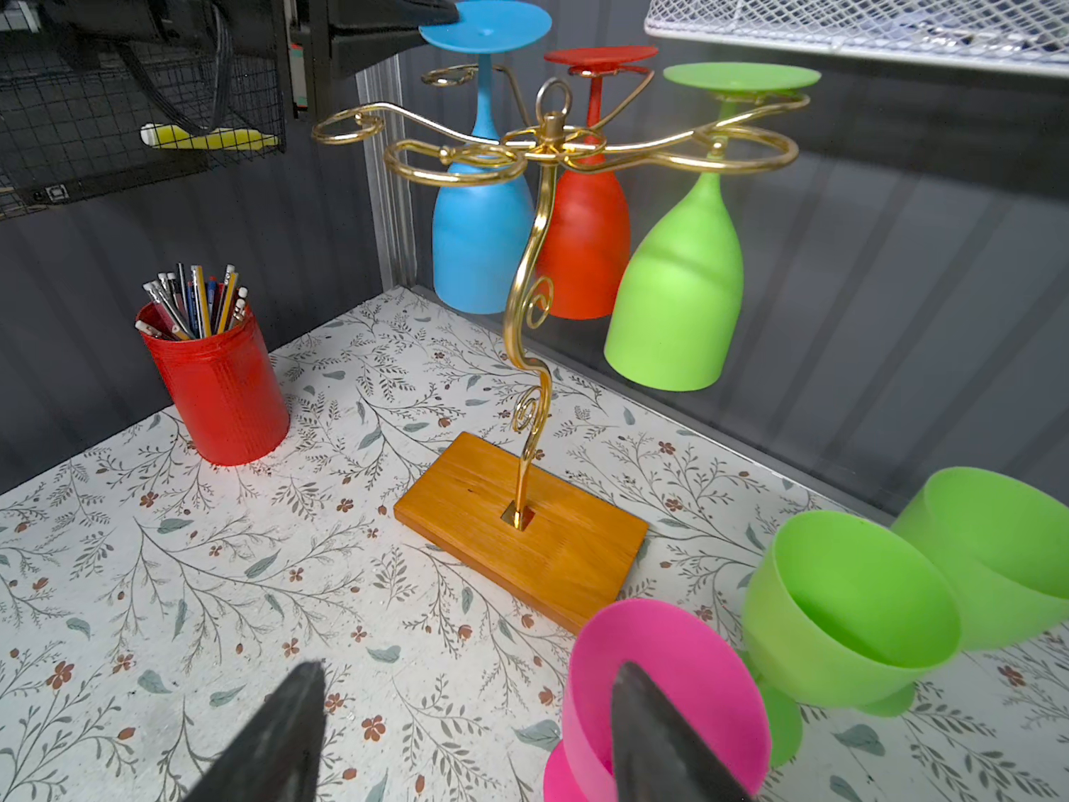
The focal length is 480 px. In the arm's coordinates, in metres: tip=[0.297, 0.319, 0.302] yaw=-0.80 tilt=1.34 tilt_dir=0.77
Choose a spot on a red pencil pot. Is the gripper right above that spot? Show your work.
Red pencil pot: at (216, 374)
Spot straight below the gripper: below the image
Offset right in the image ~ -0.233 m
Offset up in the image ~ 0.336 m
Image right, in the arm's axes = (cos(yaw), sin(yaw)) = (cos(-0.80), sin(-0.80)) = (0.697, -0.717)
Image up, in the arm's axes = (-sin(yaw), cos(yaw)) = (0.717, 0.697)
Move = offset right * image right + offset up * image up = -0.233 * (0.697, -0.717) + 0.336 * (0.717, 0.697) = (0.079, 0.401) m
New position = tip + move = (0.297, 0.319) + (0.079, 0.401) = (0.376, 0.720) m
Length of the move = sqrt(0.079**2 + 0.401**2) = 0.409 m
Lined up (within 0.02 m)? 0.409 >= 0.02, so no
